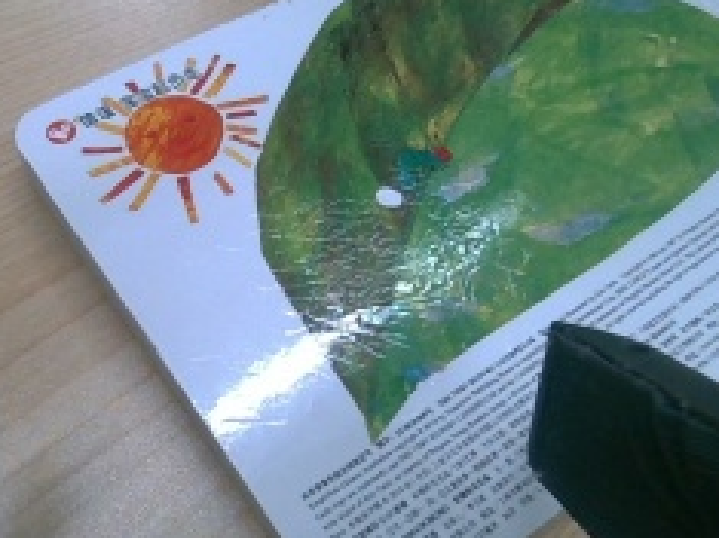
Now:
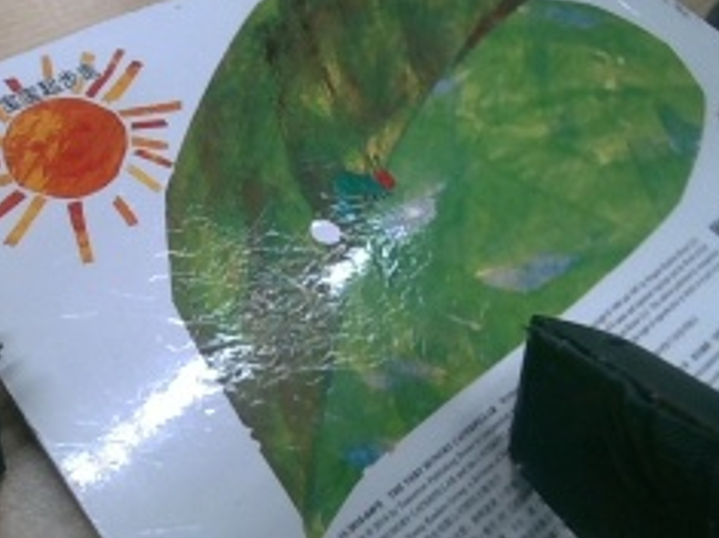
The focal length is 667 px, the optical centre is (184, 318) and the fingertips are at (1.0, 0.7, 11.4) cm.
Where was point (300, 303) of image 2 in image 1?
[367, 255]
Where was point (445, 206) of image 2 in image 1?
[495, 174]
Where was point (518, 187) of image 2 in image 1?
[564, 157]
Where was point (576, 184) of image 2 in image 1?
[621, 153]
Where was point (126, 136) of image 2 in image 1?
[223, 124]
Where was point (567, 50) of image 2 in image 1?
[620, 33]
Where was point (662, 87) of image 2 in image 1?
[714, 62]
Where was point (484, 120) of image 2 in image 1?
[536, 100]
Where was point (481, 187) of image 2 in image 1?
[530, 158]
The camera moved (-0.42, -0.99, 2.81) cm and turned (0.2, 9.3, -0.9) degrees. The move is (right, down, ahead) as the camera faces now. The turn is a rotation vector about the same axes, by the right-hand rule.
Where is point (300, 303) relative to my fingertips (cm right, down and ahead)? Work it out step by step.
Match in image 1: (367, 255)
Lens distortion: small
Without the rotation = (367, 255) rotated by (-0.2, -9.3, 0.9) degrees = (255, 261)
Shift in x = 255 - 300 = -45 px
Pixels from centre = 255 - 184 = 71 px
Depth = (focal length · move right - pixels from centre · move ahead) / shift = (667 · (-0.42) - 71 · 2.81) / (-45) = (-280.14 - 199.51) / (-45) = -479.65 / (-45) = 10.7 cm
Right of the camera = (x - centre x) · depth / focal length = (300 - 184) · 10.7 / 667 = 1.9 cm
Down from the camera = (y - centre y) · depth / focal length = (303 - 318) · 10.7 / 667 = -0.2 cm
Offset = (right, down, depth) - fingertips = (1.9, -0.2, 10.7) - (1.0, 0.7, 11.4) = (0.9, -0.9, -0.7) cm
Is that point where the fingertips would close? maybe
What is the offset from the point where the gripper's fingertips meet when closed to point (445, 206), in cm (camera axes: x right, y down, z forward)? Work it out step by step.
Match in image 1: (495, 174)
Lens distortion: small
Without the rotation = (495, 174) rotated by (-0.2, -9.3, 0.9) degrees = (373, 189)
Shift in x = 373 - 445 = -72 px
Pixels from centre = 373 - 184 = 189 px
Depth = (focal length · move right - pixels from centre · move ahead) / shift = (667 · (-0.42) - 189 · 2.81) / (-72) = (-280.14 - 531.09) / (-72) = -811.23 / (-72) = 11.3 cm
Right of the camera = (x - centre x) · depth / focal length = (445 - 184) · 11.3 / 667 = 4.4 cm
Down from the camera = (y - centre y) · depth / focal length = (206 - 318) · 11.3 / 667 = -1.9 cm
Offset = (right, down, depth) - fingertips = (4.4, -1.9, 11.3) - (1.0, 0.7, 11.4) = (3.4, -2.6, -0.1) cm
Is that point where the fingertips would close? no
